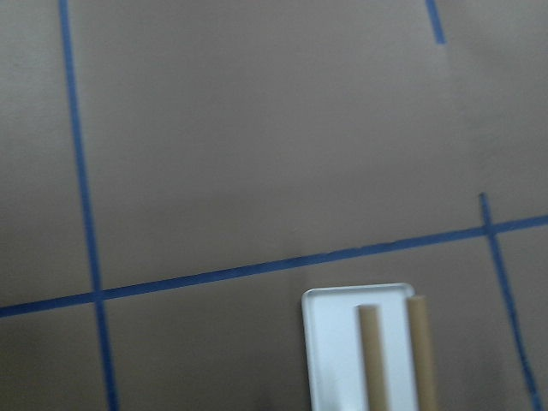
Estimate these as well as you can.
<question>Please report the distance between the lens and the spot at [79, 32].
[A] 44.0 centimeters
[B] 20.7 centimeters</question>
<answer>A</answer>
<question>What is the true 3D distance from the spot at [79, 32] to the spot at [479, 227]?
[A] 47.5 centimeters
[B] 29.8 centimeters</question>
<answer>A</answer>
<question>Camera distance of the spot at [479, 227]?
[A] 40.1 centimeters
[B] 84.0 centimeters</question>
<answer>A</answer>
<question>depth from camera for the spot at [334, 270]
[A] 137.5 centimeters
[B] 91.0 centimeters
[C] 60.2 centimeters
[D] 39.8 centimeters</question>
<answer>D</answer>
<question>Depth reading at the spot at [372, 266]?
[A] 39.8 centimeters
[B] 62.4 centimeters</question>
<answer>A</answer>
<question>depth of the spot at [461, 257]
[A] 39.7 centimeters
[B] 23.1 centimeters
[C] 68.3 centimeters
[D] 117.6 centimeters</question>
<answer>A</answer>
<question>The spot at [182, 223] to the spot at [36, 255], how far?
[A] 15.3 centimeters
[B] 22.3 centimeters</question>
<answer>A</answer>
